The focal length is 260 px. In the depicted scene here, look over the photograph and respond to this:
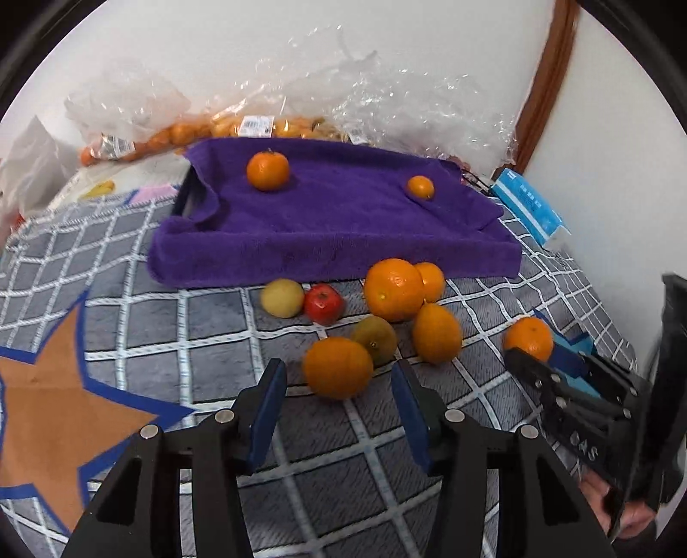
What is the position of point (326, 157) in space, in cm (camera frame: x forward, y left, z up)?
(30.3, 1.6, 18.0)

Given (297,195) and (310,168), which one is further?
(310,168)

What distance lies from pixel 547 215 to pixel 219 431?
0.476 metres

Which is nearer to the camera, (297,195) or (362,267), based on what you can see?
(362,267)

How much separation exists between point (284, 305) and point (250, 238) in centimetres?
4.4

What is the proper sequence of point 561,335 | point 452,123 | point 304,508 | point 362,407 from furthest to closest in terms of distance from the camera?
point 452,123
point 561,335
point 362,407
point 304,508

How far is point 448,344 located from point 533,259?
0.269 meters

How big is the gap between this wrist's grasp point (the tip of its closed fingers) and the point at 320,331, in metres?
0.032

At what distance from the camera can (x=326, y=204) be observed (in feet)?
0.805

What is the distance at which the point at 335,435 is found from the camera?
11.6 cm

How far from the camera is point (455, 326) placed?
15.2 centimetres

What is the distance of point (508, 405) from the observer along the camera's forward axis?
143 millimetres

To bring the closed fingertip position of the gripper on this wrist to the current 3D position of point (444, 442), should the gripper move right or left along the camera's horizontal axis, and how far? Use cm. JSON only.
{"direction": "right", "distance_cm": 3.1}

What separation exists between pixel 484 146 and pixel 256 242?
0.545m

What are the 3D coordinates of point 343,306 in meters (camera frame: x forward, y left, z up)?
(0.161, -0.003, -0.005)

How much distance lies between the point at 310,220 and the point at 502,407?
0.211 m

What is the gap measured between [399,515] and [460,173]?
0.452 meters

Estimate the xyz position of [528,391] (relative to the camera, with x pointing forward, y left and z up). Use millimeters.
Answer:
(153, -144, -70)

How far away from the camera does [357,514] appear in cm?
9.1

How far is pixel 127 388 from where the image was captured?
0.332 feet

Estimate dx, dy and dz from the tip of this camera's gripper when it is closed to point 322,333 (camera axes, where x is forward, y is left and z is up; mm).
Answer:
(25, 10, 14)

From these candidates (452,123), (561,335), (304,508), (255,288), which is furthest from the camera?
(452,123)

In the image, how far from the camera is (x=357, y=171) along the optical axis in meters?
0.316

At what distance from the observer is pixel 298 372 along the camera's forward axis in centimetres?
13.5

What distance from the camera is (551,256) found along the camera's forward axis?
0.339 metres

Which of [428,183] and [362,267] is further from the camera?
[428,183]

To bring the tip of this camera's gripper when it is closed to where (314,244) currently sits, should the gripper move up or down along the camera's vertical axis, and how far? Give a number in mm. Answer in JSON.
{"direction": "up", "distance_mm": 68}
